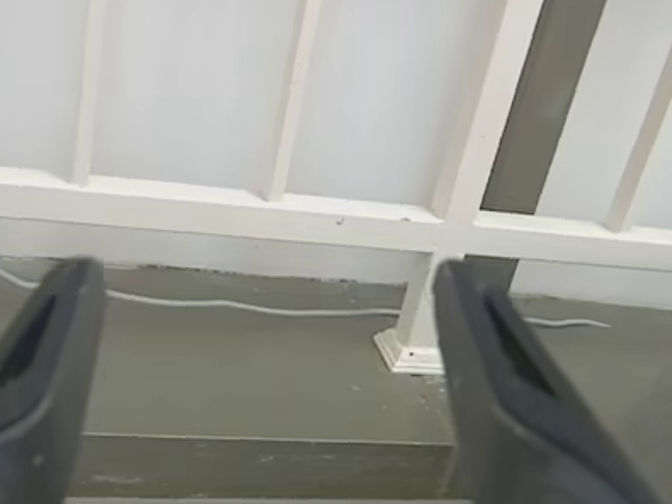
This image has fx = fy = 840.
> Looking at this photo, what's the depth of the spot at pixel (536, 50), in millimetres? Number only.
1032
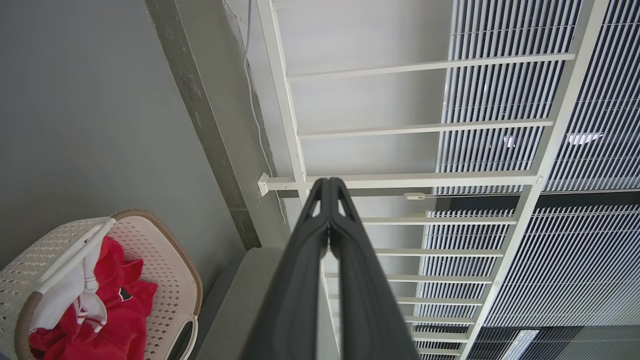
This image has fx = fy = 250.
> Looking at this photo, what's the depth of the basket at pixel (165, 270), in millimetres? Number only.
474
